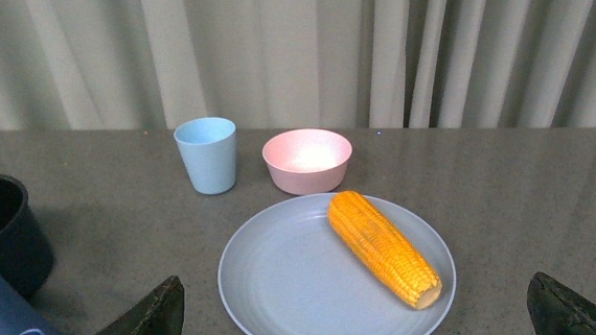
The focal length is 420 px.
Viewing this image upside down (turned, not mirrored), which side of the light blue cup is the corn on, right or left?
left
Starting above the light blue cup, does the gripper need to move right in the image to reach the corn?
yes
